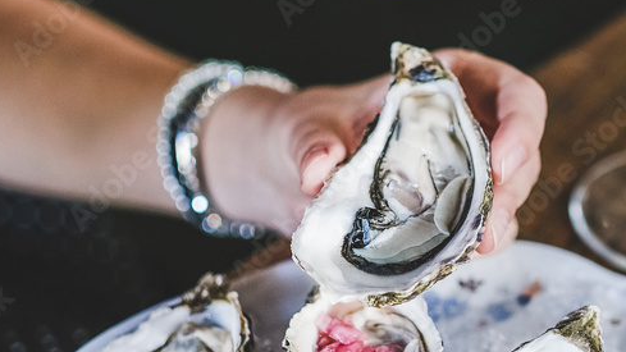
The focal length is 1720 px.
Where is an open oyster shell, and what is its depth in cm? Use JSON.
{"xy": [402, 191], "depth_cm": 53.2}
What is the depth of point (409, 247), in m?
0.52
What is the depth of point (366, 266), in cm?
52.0
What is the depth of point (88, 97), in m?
0.66
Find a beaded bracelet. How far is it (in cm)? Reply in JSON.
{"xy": [187, 140], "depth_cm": 62.5}
